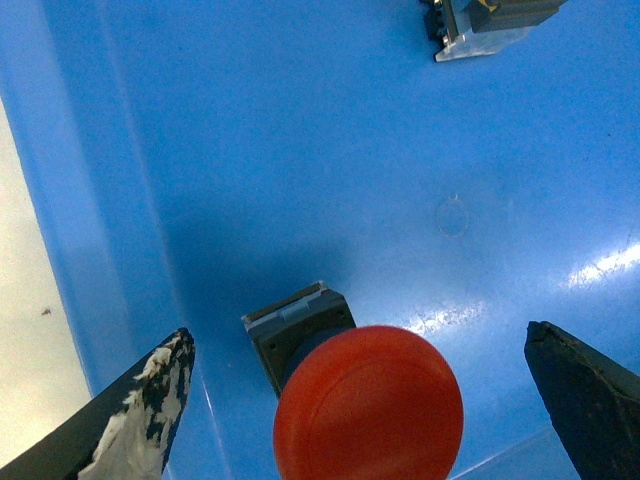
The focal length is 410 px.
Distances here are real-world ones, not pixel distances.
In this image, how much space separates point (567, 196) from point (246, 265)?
144 millimetres

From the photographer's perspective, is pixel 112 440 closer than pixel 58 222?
Yes

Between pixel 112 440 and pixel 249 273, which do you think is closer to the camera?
pixel 112 440

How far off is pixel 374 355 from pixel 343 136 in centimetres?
9.2

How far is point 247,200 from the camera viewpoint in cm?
13.4

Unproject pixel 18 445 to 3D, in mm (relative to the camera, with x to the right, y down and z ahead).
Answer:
(-88, 56, 114)

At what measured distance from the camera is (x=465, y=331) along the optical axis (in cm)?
16.0

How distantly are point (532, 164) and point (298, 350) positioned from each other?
0.13 m

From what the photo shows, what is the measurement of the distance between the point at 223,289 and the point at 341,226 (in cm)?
4.6

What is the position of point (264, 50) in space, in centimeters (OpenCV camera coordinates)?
(-2.2, -6.7, 13.6)

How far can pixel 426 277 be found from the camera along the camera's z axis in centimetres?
15.5

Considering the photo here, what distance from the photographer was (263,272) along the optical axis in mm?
135

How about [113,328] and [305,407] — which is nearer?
[305,407]

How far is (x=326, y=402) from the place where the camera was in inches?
2.95

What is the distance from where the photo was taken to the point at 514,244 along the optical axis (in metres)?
0.17

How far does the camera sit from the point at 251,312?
5.17 inches

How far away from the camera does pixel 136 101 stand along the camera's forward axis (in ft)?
0.41
